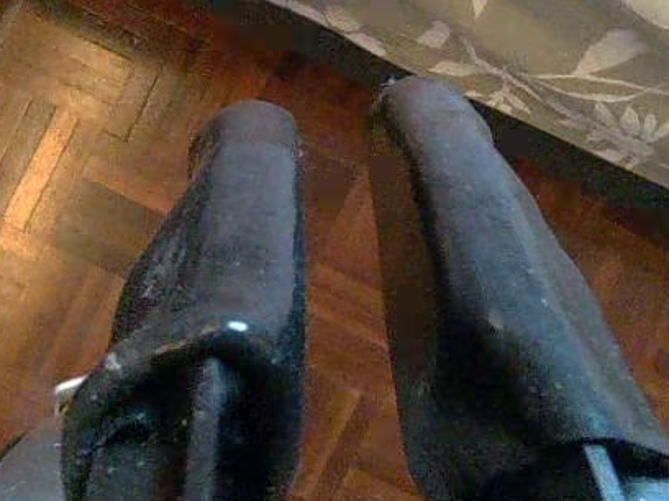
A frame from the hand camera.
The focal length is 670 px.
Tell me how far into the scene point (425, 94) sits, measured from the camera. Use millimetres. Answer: 83 mm
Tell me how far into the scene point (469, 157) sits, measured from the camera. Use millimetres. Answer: 72 mm
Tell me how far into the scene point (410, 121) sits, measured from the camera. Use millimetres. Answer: 79 mm
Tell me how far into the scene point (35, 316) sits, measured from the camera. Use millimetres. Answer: 636 mm
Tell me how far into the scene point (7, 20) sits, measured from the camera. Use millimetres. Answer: 629 mm
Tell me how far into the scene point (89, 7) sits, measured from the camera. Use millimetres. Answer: 635 mm
